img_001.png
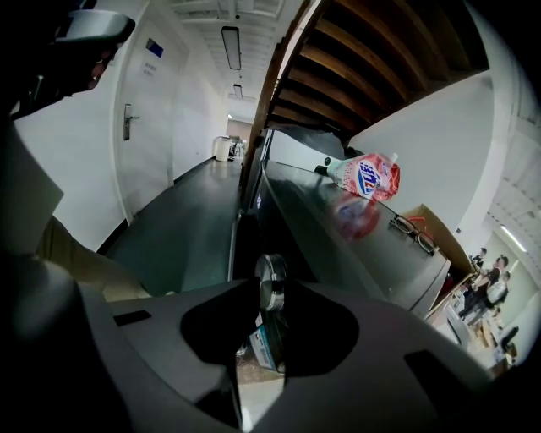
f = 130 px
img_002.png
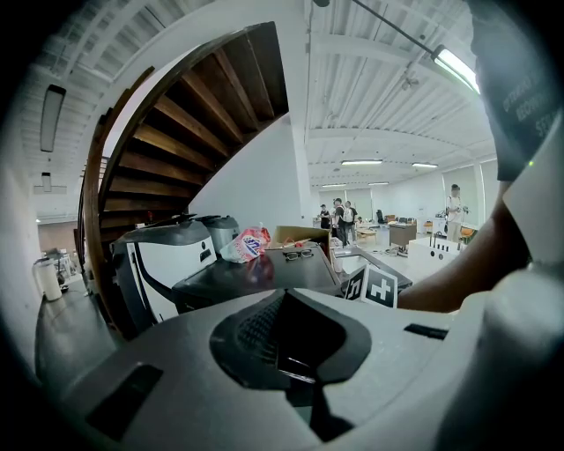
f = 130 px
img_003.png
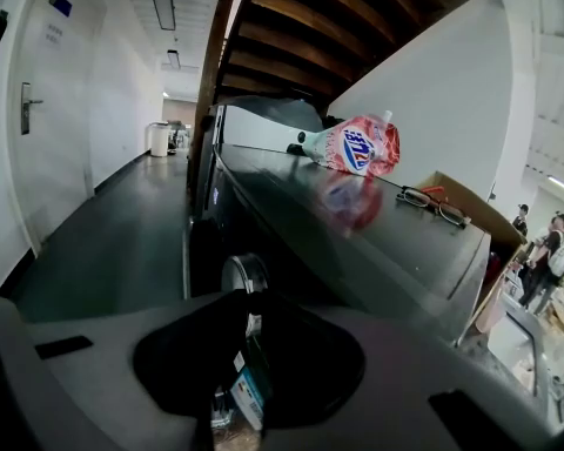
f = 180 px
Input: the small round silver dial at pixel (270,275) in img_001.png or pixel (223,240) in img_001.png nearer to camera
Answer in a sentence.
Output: For the small round silver dial at pixel (270,275) in img_001.png versus pixel (223,240) in img_001.png, closer to the camera is the small round silver dial at pixel (270,275) in img_001.png.
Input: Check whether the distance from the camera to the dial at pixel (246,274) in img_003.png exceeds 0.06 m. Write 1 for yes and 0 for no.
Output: 1
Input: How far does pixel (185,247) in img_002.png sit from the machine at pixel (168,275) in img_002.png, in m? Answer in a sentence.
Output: Measured point to point, the machine at pixel (168,275) in img_002.png and pixel (185,247) in img_002.png are 0.18 m apart.
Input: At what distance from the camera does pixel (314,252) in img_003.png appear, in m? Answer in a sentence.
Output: The distance from the camera to pixel (314,252) in img_003.png comes out to 0.11 m.
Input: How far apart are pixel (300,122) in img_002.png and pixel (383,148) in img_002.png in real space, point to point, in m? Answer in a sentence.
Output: The direct distance between pixel (300,122) in img_002.png and pixel (383,148) in img_002.png works out to 2.66 m.
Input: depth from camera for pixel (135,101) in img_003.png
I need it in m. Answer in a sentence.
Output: The estimated depth of pixel (135,101) in img_003.png from the camera is 2.12 m.
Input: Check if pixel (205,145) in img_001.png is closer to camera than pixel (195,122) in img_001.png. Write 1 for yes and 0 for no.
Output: 0
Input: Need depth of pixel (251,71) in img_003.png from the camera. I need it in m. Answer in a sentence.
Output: The photo places pixel (251,71) in img_003.png at a depth of 1.23 m.
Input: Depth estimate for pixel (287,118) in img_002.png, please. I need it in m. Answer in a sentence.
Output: The photo places pixel (287,118) in img_002.png at a depth of 1.61 m.
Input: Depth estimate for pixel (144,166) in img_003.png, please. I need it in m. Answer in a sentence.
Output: Pixel (144,166) in img_003.png appears at a camera distance of 2.68 m.
